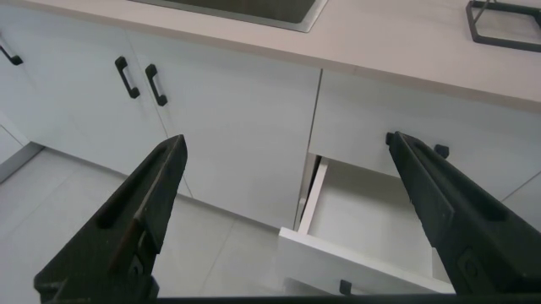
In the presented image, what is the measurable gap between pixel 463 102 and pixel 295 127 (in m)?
0.27

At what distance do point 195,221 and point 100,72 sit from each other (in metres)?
0.60

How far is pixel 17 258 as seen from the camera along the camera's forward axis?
0.92m

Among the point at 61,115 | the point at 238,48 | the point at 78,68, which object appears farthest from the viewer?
the point at 61,115

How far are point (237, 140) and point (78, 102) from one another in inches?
18.85

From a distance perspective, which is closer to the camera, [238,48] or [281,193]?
[238,48]

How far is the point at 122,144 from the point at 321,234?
64.3cm

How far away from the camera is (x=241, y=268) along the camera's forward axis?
912 millimetres

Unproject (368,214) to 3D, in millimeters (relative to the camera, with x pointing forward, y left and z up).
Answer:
(673, -248, -151)

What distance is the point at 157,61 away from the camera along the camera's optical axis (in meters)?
0.52

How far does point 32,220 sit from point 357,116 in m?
1.19

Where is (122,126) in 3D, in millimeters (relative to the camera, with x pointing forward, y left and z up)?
(750, 403, 76)

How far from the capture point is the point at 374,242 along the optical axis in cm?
63.3

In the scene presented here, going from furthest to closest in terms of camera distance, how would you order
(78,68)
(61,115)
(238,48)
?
(61,115)
(78,68)
(238,48)

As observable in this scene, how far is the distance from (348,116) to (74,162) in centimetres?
116.8

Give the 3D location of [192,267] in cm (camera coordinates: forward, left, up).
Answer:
(91.3, 25.7, -38.2)

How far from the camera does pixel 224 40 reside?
419 millimetres

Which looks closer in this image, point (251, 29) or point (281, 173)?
point (251, 29)

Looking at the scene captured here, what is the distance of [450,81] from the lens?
1.199ft

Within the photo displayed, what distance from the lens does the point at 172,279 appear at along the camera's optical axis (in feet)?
2.92

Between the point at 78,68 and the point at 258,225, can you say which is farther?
the point at 258,225

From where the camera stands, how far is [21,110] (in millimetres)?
896

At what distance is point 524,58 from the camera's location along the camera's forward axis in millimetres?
424
